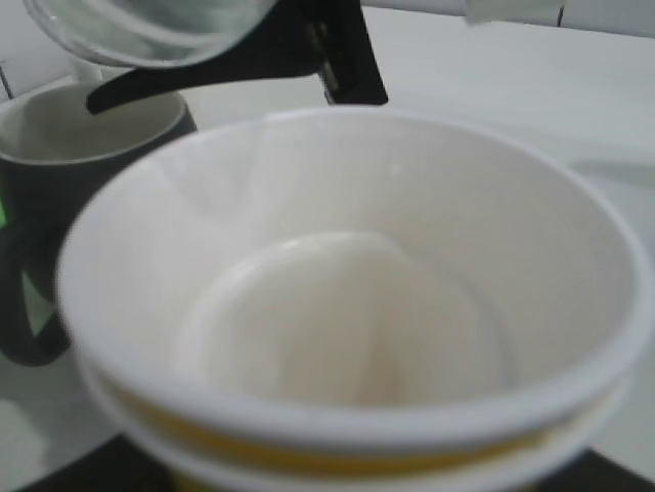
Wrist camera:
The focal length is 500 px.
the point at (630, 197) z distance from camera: 28.2 centimeters
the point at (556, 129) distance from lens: 34.5 centimeters
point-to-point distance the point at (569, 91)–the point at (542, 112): 4.4 centimeters
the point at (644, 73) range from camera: 41.3 centimeters
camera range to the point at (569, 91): 39.0 centimeters
